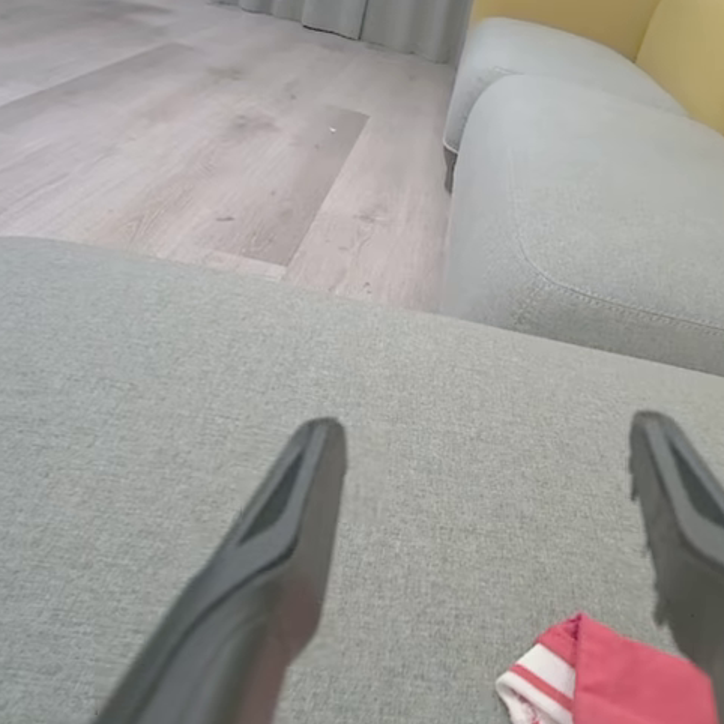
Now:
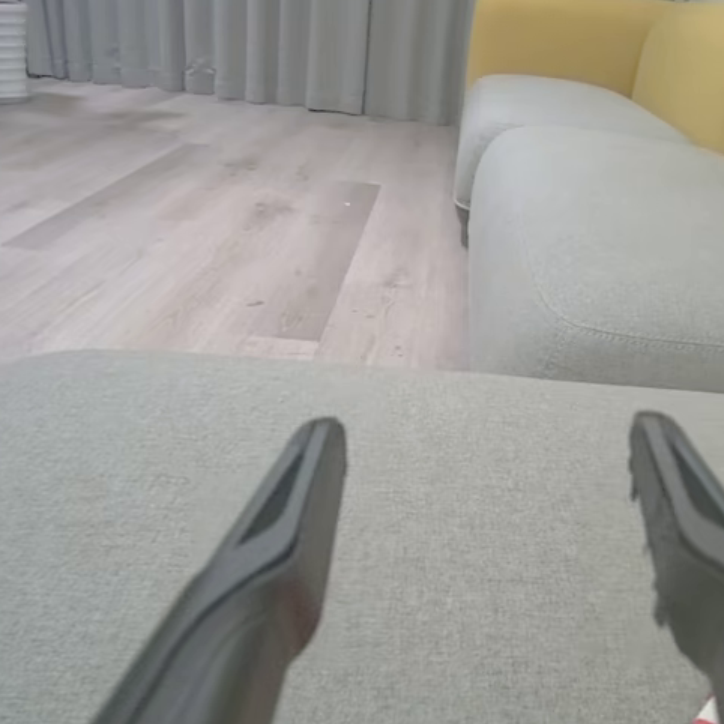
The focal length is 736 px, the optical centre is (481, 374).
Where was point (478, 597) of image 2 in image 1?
[427, 543]
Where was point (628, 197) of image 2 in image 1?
[622, 161]
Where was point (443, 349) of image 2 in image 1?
[414, 291]
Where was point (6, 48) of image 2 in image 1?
out of view
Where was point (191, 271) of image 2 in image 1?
[162, 176]
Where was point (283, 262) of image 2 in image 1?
[259, 180]
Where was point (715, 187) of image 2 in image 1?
[709, 163]
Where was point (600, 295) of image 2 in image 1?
[582, 255]
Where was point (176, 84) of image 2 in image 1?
out of view
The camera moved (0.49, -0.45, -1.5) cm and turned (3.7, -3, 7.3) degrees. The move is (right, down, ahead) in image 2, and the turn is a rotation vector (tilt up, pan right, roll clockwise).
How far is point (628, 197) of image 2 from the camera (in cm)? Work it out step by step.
Same point in image 1: (622, 161)
Lens distortion: small
Without the rotation = (622, 161) rotated by (-3.7, 3, -7.3) degrees = (634, 191)
Parallax in x = 634 - 628 = 6 px, too small to triangulate
Depth ~ 103.8 cm
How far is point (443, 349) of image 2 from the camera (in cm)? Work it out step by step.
Same point in image 1: (414, 291)
Lens distortion: small
Without the rotation = (414, 291) rotated by (-3.7, 3, -7.3) degrees = (446, 346)
Parallax in x = 446 - 443 = 3 px, too small to triangulate
Depth ~ 139.7 cm
